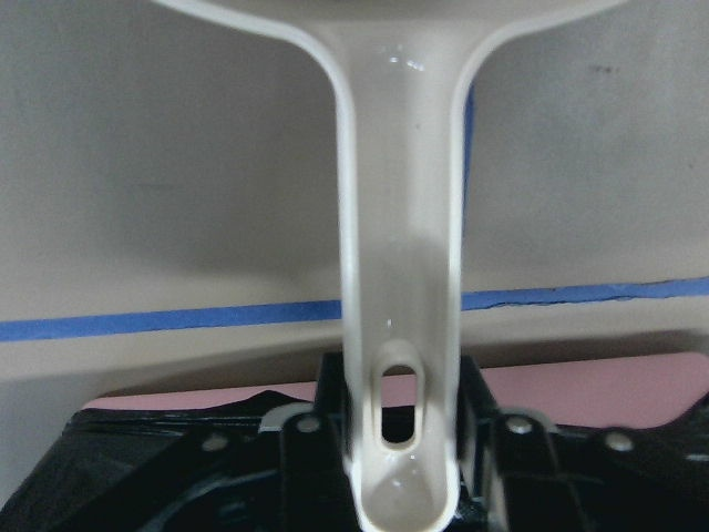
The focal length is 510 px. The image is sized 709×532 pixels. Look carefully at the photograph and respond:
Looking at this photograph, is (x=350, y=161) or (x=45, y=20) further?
(x=45, y=20)

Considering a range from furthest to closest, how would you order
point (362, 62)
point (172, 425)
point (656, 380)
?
point (656, 380) → point (172, 425) → point (362, 62)

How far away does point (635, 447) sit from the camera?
9.8cm

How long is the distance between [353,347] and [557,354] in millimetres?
128

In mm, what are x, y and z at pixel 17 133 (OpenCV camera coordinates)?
(-119, -45, 177)

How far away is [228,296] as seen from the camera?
0.207 meters

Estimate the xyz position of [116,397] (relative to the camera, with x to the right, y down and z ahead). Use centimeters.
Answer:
(-10.4, 5.7, 22.0)

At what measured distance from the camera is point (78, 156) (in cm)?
18.2

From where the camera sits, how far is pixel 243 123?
18.2 cm

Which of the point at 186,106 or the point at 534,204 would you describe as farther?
the point at 534,204

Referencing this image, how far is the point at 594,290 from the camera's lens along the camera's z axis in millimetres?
220

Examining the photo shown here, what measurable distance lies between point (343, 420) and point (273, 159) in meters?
0.105

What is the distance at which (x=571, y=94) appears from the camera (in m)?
0.188

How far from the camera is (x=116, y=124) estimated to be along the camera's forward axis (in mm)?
179

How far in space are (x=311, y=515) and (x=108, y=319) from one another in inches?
6.17

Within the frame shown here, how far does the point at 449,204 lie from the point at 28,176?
0.150 meters

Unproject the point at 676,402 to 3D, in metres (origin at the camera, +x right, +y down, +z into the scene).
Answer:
(0.129, 0.056, 0.208)

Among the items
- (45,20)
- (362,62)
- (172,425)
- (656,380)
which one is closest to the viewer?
(362,62)

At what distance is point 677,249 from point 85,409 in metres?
0.258

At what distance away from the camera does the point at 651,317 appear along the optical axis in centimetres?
22.8

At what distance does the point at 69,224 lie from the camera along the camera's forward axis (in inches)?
7.51

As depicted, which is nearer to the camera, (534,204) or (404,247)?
(404,247)

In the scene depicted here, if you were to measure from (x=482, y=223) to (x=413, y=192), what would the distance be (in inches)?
2.61
